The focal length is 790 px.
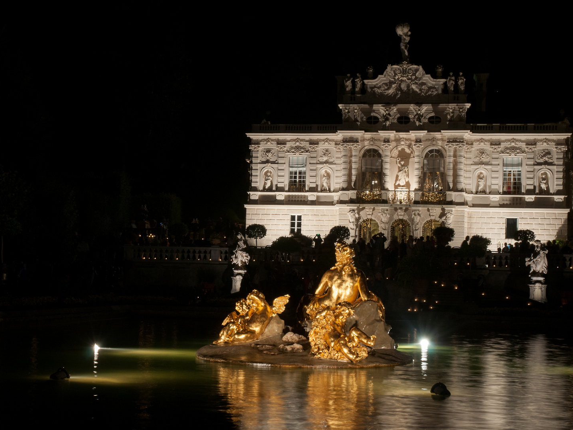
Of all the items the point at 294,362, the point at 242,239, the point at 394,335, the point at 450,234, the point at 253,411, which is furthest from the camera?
the point at 450,234

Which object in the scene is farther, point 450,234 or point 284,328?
point 450,234

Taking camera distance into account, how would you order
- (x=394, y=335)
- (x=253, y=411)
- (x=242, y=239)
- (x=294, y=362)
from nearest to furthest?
1. (x=253, y=411)
2. (x=294, y=362)
3. (x=394, y=335)
4. (x=242, y=239)

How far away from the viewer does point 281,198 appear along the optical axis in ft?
145

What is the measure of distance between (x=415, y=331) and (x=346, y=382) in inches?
355

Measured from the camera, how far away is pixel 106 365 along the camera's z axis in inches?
516

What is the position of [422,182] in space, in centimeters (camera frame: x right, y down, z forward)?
(741, -174, 4305)

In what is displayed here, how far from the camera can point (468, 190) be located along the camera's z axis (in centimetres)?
4286

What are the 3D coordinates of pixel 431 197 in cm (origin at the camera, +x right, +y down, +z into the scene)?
(768, -94, 4205)

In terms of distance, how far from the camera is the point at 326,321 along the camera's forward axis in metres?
12.9

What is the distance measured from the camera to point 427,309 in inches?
915

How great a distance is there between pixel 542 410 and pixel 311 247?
81.3ft

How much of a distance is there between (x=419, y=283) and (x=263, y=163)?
2072 cm

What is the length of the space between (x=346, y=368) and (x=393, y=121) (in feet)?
104

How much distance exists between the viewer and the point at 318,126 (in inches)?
1732

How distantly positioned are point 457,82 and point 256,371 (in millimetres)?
33607

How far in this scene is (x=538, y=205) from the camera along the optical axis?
42445 millimetres

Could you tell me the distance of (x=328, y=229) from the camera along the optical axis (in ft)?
143

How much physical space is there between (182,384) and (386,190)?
106 ft

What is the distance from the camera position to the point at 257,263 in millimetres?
29706

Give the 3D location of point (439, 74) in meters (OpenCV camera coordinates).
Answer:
(8.35, -7.63, 43.09)

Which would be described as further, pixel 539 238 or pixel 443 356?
pixel 539 238

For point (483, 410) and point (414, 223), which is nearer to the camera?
point (483, 410)
